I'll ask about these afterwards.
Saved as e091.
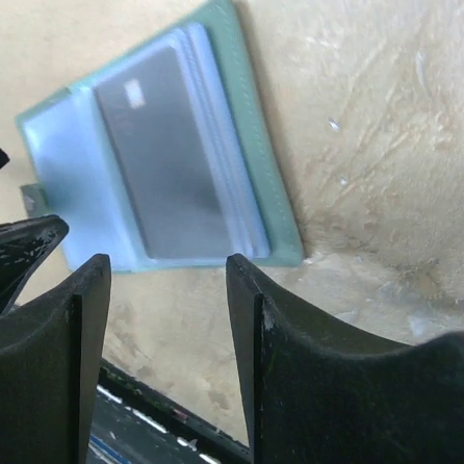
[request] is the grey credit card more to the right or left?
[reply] left
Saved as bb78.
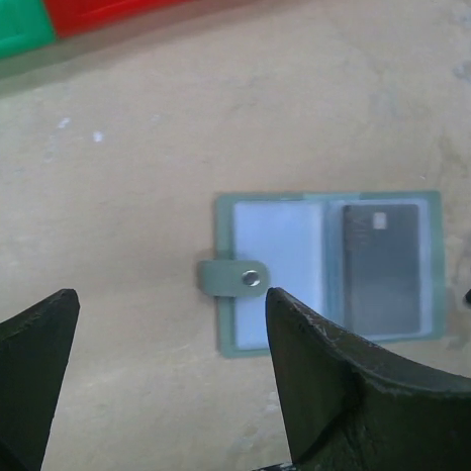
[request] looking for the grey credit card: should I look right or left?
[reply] right
